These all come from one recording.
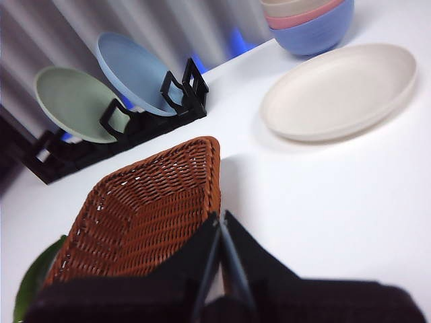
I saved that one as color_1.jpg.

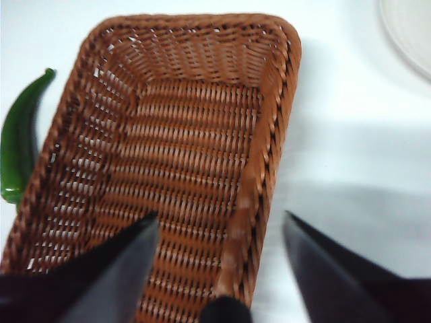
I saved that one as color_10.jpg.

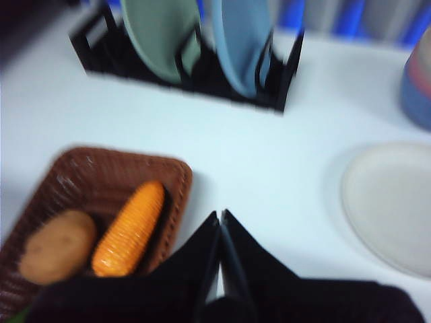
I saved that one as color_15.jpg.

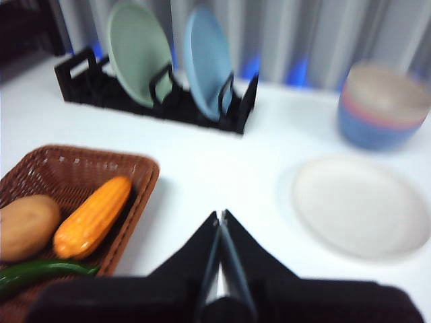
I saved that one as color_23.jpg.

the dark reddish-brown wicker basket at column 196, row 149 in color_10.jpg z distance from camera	27.1 cm
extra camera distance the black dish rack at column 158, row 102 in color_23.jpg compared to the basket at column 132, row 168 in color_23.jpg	18.4 cm
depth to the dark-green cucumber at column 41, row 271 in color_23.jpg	33.1 cm
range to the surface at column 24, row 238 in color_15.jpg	35.9 cm
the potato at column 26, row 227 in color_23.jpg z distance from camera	33.8 cm
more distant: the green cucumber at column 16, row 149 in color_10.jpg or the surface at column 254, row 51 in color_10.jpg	the green cucumber at column 16, row 149 in color_10.jpg
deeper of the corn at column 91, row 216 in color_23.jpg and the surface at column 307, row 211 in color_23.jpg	the surface at column 307, row 211 in color_23.jpg
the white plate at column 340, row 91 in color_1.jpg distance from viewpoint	43.1 cm
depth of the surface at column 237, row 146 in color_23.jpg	58.7 cm
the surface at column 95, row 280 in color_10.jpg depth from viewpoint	7.8 cm
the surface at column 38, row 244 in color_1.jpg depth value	51.3 cm
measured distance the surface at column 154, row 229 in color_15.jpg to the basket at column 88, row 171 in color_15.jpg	12.3 cm
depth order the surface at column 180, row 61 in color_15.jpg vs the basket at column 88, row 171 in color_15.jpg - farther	the surface at column 180, row 61 in color_15.jpg
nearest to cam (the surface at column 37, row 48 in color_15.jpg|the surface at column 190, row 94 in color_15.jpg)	the surface at column 190, row 94 in color_15.jpg
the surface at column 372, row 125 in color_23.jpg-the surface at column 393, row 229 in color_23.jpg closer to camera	the surface at column 393, row 229 in color_23.jpg
